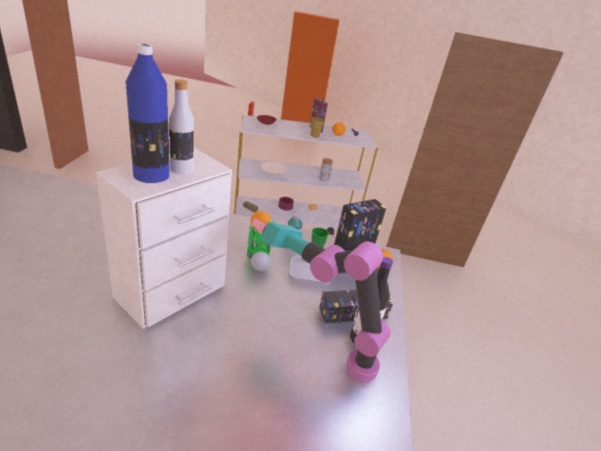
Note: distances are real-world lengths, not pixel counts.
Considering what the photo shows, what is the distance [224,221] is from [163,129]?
33.3 centimetres

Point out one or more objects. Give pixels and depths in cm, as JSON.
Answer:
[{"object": "bottle", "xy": [148, 119], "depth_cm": 94.2}, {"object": "box", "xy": [359, 224], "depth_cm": 152.5}, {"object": "ball", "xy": [260, 261], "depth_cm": 142.3}]

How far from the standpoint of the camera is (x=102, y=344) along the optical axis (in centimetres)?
112.1

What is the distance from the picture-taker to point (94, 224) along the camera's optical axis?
5.068 ft

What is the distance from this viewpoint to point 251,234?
1.459m

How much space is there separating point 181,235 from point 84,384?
0.426 m

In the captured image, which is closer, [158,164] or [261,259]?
[158,164]

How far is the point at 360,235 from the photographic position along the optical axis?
5.135 ft

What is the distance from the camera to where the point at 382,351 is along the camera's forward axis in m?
1.242

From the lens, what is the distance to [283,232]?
1093mm

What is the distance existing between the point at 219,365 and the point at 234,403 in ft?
0.391

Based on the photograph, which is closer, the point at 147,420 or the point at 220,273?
the point at 147,420

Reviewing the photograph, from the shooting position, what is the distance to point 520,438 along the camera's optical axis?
1906 mm

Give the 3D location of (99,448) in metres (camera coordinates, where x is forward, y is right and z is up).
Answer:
(0.901, -0.433, -0.481)

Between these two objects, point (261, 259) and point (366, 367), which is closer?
point (366, 367)

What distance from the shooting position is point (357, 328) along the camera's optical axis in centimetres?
122.3

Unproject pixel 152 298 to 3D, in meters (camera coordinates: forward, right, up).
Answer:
(1.137, -0.402, -0.199)

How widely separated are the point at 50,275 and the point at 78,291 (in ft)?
0.396
